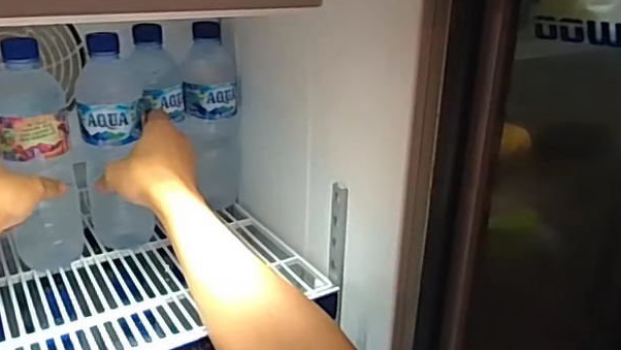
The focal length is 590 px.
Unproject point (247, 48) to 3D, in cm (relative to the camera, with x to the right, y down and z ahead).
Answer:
(-7.2, -14.3, 66.5)

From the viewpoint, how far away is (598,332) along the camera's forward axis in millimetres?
875

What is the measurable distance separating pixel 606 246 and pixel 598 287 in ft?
0.21

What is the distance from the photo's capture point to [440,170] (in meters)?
0.44

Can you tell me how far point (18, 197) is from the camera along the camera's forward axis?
1.551 ft

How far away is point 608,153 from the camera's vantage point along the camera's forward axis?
2.743ft

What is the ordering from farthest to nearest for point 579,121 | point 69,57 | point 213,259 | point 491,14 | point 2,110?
point 579,121
point 69,57
point 2,110
point 213,259
point 491,14

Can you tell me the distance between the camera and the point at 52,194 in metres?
0.54

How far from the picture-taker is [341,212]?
0.57 m

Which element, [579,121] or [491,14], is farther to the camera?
[579,121]

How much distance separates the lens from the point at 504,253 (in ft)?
2.52

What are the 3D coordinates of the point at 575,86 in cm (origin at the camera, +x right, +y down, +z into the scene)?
(37.2, -12.5, 83.6)

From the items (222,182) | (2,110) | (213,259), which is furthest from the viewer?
(222,182)

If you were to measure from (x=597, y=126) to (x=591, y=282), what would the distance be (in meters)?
0.23

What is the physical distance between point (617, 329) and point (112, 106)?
2.484 ft

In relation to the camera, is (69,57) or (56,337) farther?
(69,57)

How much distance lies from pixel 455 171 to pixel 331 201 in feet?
0.54

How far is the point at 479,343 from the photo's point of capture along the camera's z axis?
2.700 ft

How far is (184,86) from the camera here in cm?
66.0

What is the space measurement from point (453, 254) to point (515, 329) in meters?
0.39

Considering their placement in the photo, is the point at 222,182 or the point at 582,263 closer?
the point at 222,182

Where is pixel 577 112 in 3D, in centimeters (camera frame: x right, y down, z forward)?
(38.0, -9.0, 84.6)

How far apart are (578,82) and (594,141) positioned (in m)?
0.09
